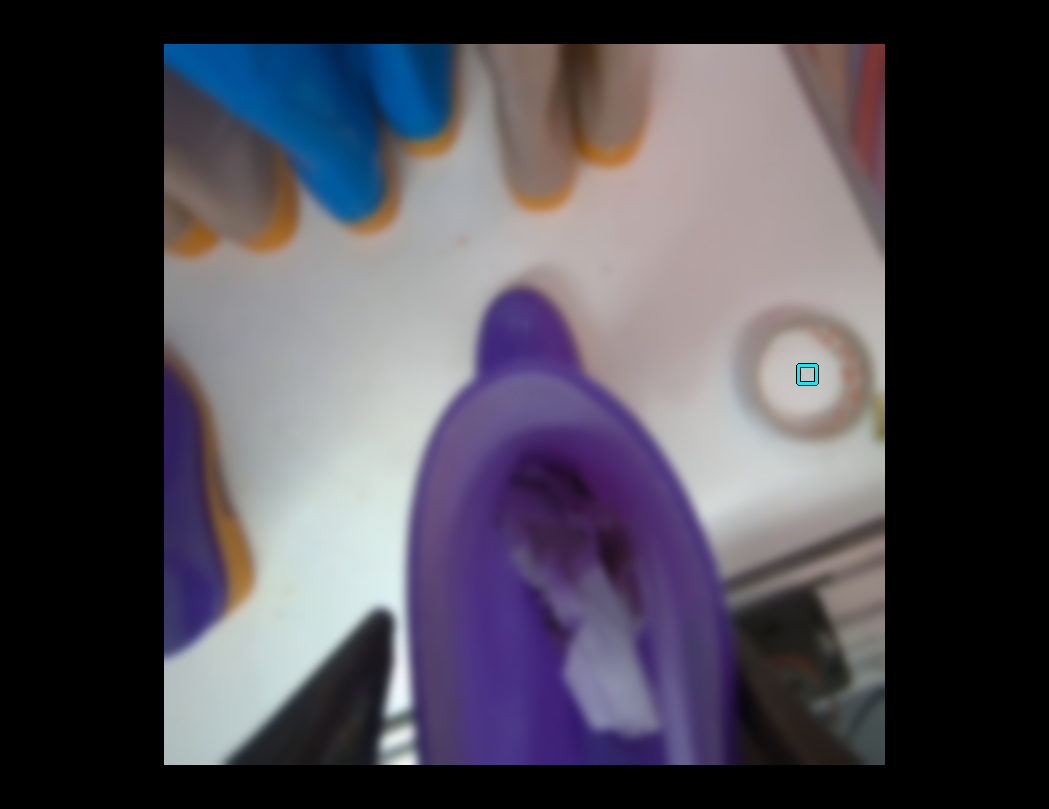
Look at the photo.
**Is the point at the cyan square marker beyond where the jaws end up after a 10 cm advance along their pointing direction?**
yes

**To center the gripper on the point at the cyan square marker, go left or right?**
right

